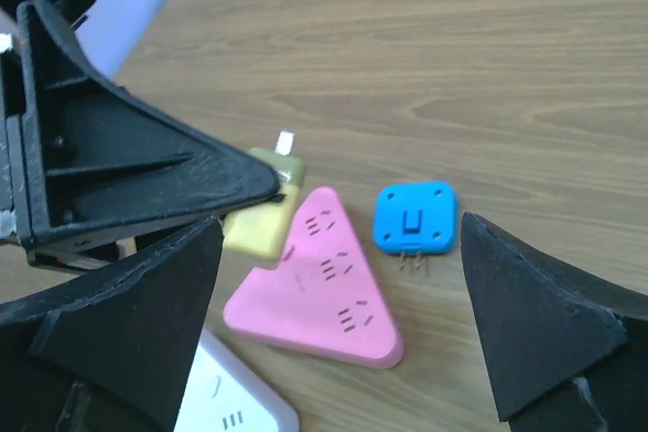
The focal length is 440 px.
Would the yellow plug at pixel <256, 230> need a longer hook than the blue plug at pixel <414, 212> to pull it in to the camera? no
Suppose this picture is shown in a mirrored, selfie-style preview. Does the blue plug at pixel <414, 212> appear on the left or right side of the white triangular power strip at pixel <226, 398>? left
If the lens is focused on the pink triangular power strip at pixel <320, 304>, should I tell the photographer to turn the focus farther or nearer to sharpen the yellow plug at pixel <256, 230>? nearer
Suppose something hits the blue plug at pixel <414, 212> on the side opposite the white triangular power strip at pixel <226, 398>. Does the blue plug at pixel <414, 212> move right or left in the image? left
